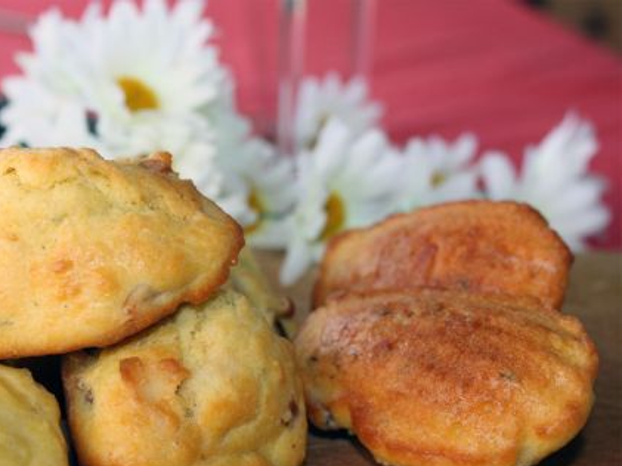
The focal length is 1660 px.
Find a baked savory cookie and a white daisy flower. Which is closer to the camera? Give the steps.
Baked savory cookie: pixel (67, 252), depth ~ 34.4 cm
White daisy flower: pixel (337, 191), depth ~ 50.6 cm
Depths: 34.4 < 50.6
Closer to the camera: baked savory cookie
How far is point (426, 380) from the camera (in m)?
0.372
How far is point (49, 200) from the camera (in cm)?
34.9
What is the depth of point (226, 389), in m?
0.352
